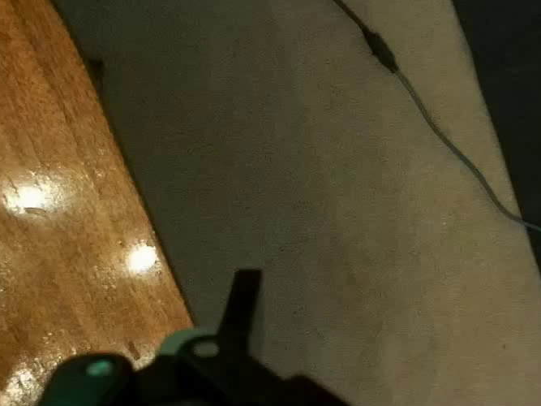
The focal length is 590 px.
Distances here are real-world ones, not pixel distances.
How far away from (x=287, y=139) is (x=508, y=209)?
597 millimetres

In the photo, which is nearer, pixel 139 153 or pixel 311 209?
pixel 139 153

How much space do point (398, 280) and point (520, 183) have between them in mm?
384

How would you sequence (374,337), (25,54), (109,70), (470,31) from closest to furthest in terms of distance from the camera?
(25,54)
(109,70)
(470,31)
(374,337)

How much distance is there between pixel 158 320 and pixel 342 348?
3.638 ft

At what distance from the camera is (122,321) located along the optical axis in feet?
1.425

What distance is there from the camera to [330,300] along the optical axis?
1.445m

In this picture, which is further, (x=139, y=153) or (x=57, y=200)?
(x=139, y=153)

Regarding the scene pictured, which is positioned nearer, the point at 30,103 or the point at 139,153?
the point at 30,103

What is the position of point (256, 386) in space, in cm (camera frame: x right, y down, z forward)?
(-0.2, 3.0, 9.7)

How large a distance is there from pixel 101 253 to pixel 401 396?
1299mm

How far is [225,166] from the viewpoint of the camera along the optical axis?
1.336m

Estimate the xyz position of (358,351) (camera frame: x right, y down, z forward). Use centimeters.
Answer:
(22.5, 37.7, 148.6)

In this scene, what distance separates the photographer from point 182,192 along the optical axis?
1.333 metres

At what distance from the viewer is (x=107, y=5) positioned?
1.232 meters

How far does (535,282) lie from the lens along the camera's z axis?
1527mm

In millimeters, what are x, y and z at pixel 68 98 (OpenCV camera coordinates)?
(-129, -67, 396)

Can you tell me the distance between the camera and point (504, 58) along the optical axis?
53.65 inches

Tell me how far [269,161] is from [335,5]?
1.205 feet

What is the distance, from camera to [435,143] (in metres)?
1.400

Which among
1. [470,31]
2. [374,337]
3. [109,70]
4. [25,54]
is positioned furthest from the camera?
[374,337]

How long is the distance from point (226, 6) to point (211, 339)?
1.234m

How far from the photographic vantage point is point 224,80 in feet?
4.260
